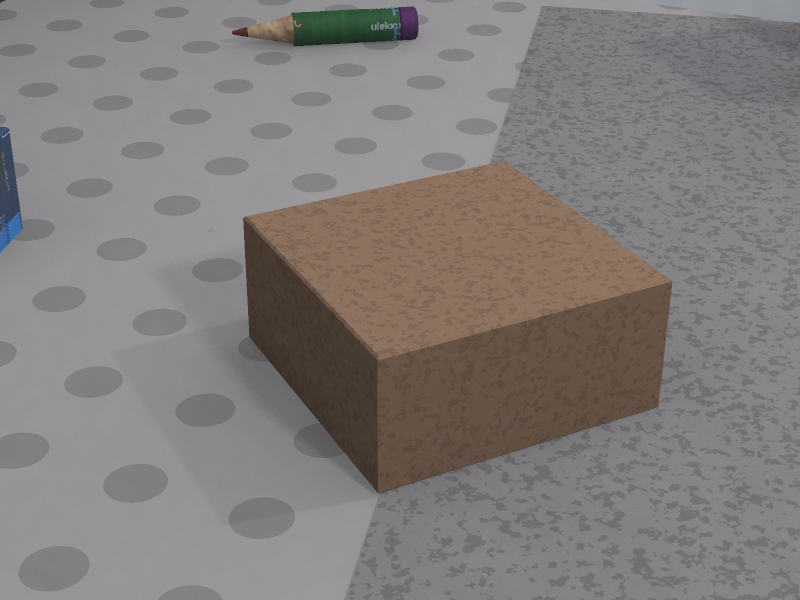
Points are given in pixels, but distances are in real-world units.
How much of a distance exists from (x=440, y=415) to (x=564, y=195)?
0.683 ft

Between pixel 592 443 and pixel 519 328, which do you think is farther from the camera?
pixel 592 443

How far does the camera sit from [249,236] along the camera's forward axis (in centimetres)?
48.9

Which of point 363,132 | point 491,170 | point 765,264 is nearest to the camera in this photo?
point 491,170

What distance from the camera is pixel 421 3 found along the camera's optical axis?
0.840 metres

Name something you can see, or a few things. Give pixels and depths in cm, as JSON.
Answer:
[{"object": "box", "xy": [453, 319], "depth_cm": 43.1}]

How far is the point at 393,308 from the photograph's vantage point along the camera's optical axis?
437mm

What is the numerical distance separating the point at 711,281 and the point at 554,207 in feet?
0.293

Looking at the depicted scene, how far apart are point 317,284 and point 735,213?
0.227 metres

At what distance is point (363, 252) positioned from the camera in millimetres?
468

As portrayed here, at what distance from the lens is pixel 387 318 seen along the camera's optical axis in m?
0.432

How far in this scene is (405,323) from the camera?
42.9 cm

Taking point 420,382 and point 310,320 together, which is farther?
point 310,320

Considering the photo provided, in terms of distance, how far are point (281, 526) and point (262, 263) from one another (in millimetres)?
98

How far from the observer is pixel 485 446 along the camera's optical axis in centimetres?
44.8

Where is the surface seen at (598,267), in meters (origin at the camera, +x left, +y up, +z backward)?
(-0.063, 0.010, -0.460)

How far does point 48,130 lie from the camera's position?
2.219 feet

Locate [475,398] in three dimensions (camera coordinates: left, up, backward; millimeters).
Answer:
(-23, -30, -437)
